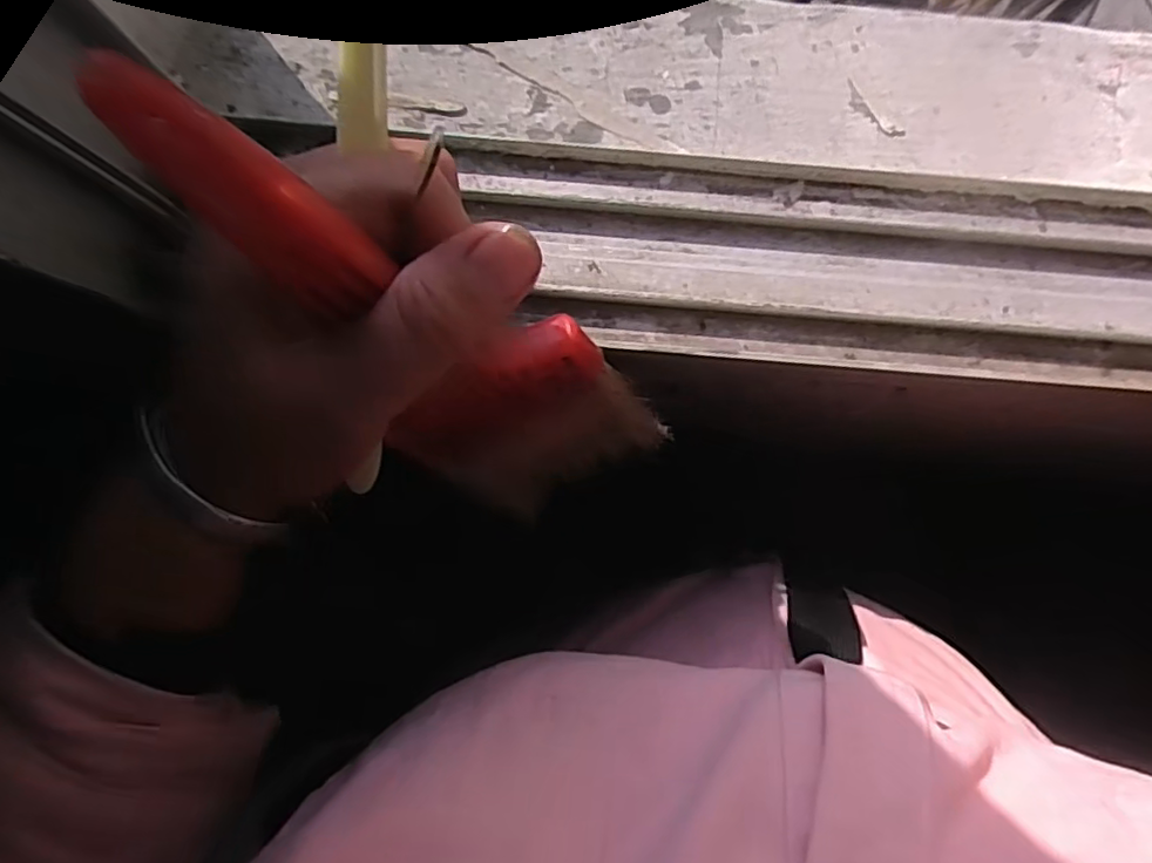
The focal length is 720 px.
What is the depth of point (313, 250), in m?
0.17
